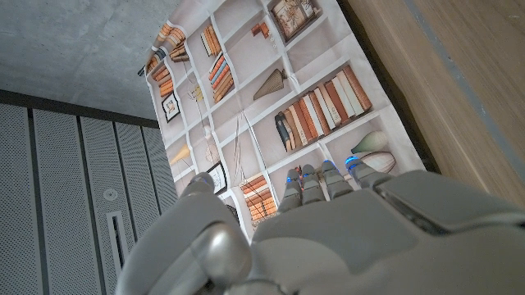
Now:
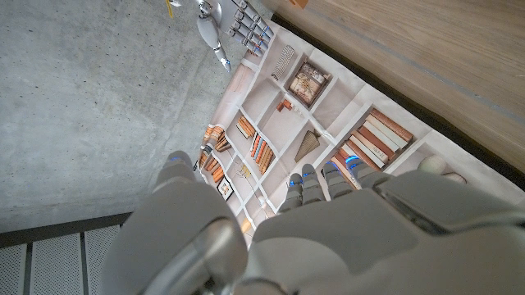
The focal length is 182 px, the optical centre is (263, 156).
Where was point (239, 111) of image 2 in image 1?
[208, 18]
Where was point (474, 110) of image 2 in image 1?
[437, 83]
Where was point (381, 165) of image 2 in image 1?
[332, 126]
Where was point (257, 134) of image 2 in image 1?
[222, 55]
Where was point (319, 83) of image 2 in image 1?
[306, 16]
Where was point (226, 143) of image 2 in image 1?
[184, 54]
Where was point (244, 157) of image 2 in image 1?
[200, 77]
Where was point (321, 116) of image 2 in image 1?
[294, 56]
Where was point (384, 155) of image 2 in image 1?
[338, 117]
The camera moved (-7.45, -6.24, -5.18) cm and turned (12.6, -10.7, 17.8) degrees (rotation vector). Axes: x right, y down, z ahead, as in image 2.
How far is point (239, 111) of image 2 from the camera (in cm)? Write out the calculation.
Match in image 1: (208, 18)
Lens distortion: small, but non-square pixels can throw off triangulation
Depth by eye ~ 95.3 cm
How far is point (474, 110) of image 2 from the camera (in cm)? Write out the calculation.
Match in image 1: (437, 83)
Lens distortion: small, but non-square pixels can throw off triangulation
Depth by eye ~ 32.0 cm
